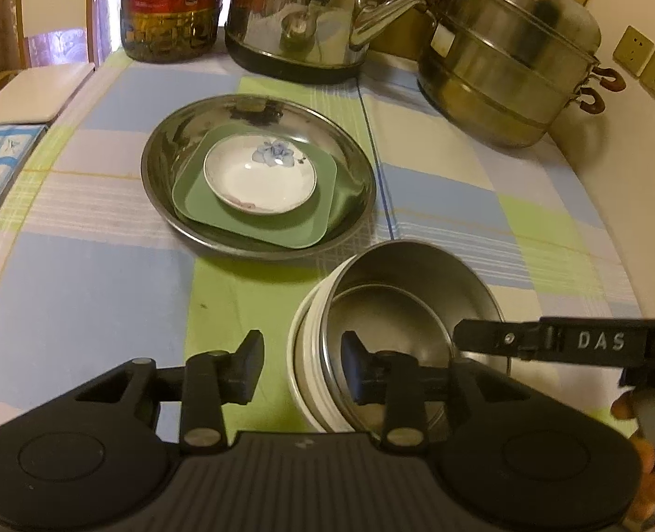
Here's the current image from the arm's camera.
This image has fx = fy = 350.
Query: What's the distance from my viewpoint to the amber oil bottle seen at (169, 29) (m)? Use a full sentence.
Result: Seen from the camera, the amber oil bottle seen at (169, 29) lies at a depth of 0.349 m.
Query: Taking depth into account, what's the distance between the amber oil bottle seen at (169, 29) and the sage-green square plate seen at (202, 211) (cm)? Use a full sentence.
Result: The amber oil bottle seen at (169, 29) and the sage-green square plate seen at (202, 211) are 29.6 cm apart.
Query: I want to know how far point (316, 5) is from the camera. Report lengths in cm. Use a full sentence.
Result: Point (316, 5) sits 35.6 cm from the camera.
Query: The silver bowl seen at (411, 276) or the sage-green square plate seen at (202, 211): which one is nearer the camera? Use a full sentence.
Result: In the depth comparison of the silver bowl seen at (411, 276) and the sage-green square plate seen at (202, 211), the closer one is the silver bowl.
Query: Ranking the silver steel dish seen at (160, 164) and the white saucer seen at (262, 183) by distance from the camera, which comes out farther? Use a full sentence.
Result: Out of the silver steel dish seen at (160, 164) and the white saucer seen at (262, 183), the one further from the camera is the white saucer.
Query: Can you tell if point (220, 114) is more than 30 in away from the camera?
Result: nope
